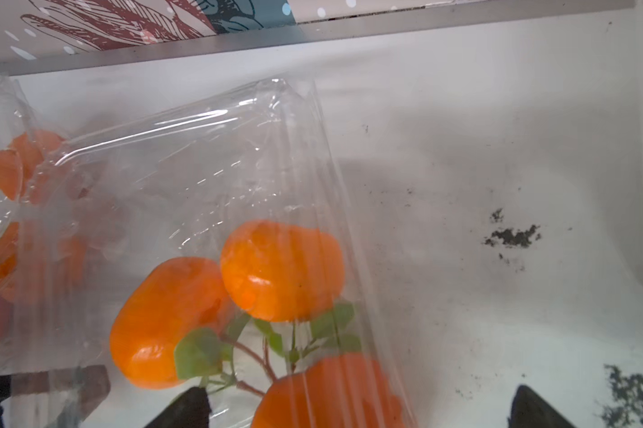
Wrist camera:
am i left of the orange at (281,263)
no
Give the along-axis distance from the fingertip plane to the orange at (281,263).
roughly 2.2 in
